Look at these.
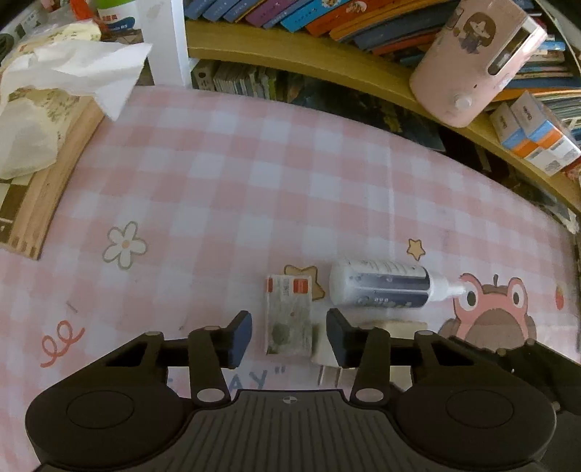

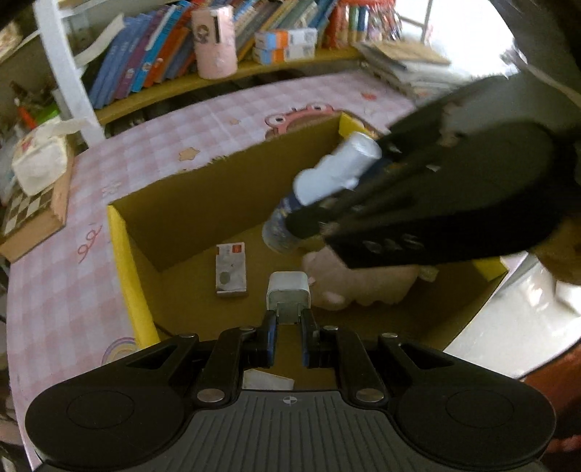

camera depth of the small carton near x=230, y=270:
26.7 centimetres
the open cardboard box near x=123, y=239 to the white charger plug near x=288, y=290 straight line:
13.7 centimetres
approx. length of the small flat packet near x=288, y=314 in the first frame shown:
5.5 centimetres
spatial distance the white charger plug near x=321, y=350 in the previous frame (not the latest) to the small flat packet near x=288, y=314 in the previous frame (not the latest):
3.3 centimetres
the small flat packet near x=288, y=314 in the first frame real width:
3.1 centimetres
